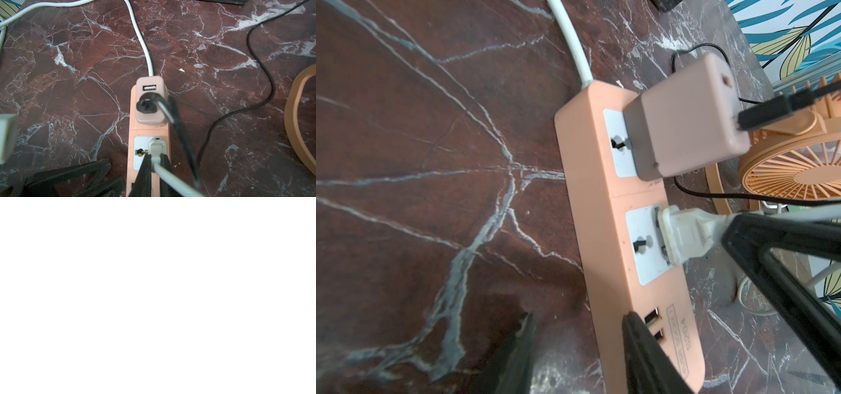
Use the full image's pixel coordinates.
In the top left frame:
How far in the gripper's pointing direction does the salmon-orange power strip @ column 131, row 136 lie beyond the fingertips in mm?
Answer: 39
So if I just push forward from here, do I pass within 13 millimeters of the salmon-orange power strip @ column 131, row 136?
Answer: No.
